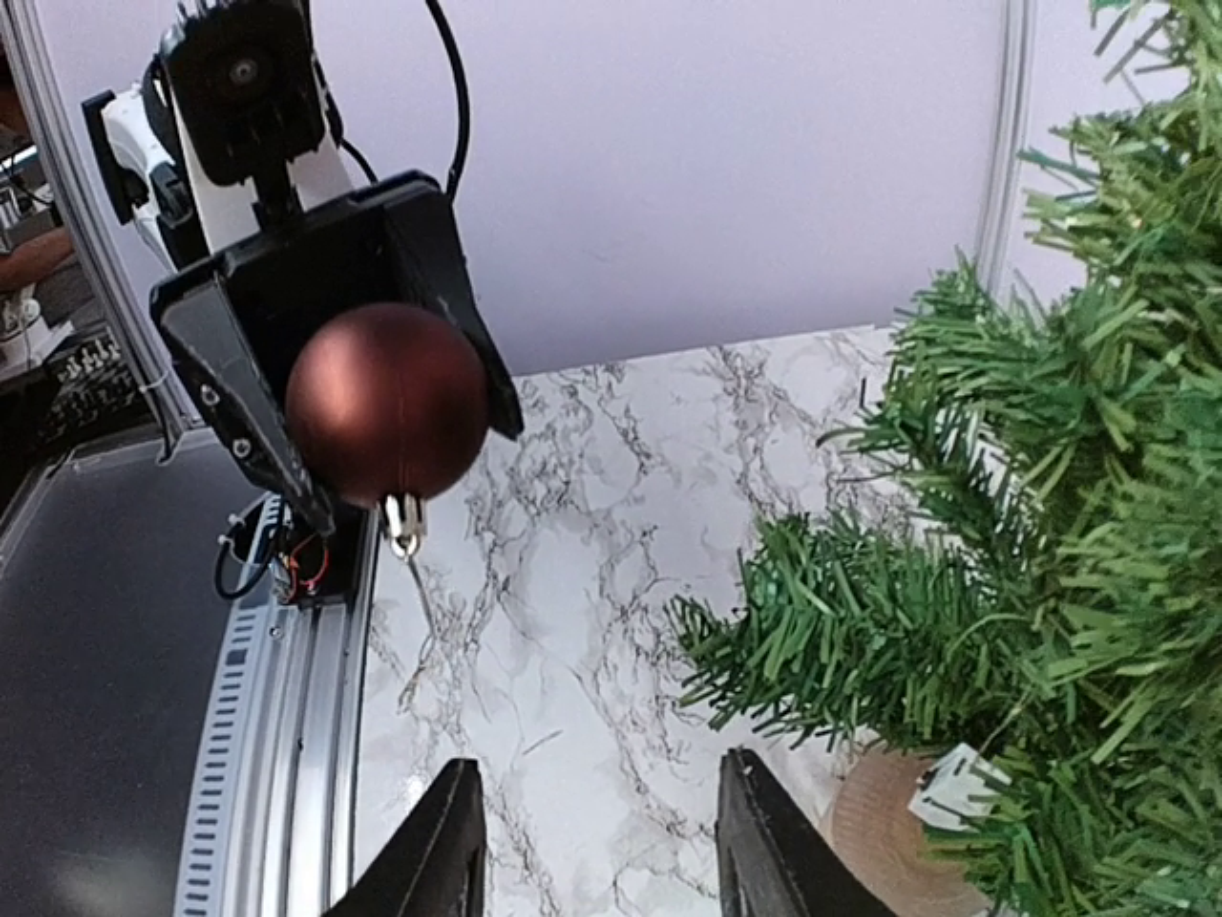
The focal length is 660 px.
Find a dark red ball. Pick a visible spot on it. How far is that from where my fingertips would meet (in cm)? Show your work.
Where the fingertips would meet: at (602, 787), depth ≈ 9.4 cm
Dark red ball: at (388, 386), depth ≈ 13.0 cm
Ahead = object depth - fingertip depth = 13.0 - 9.4 = 3.6 cm
Right of the fingertips ≈ -4.3 cm
Down from the fingertips ≈ -6.5 cm
Total distance = √(ahead² + right² + down²) = √(3.6² + (-4.3)² + (-6.5)²) = 8.6 cm
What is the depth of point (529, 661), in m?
0.427
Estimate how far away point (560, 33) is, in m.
0.519
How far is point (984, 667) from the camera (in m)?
0.147
